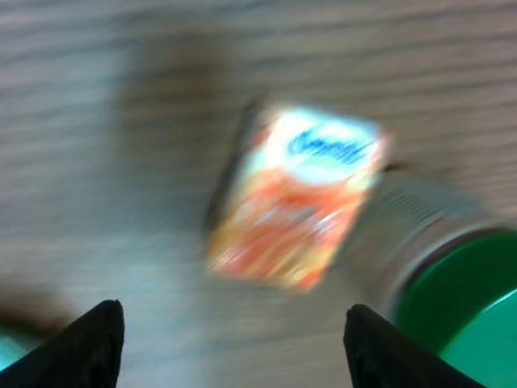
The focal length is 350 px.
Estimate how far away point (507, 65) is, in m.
0.156
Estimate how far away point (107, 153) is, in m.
0.142
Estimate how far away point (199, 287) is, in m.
0.177
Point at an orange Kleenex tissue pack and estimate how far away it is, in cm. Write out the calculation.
Position in the image: (301, 176)
Opposite edges: (260, 280), (325, 111)
Apparent span = sqrt((325 - 260)**2 + (280 - 111)**2) = 181 px
Actual span ~ 7.4 cm
Distance from the camera = focal length * actual span / apparent span = 350 * 7.4 / 181 = 14.3 cm
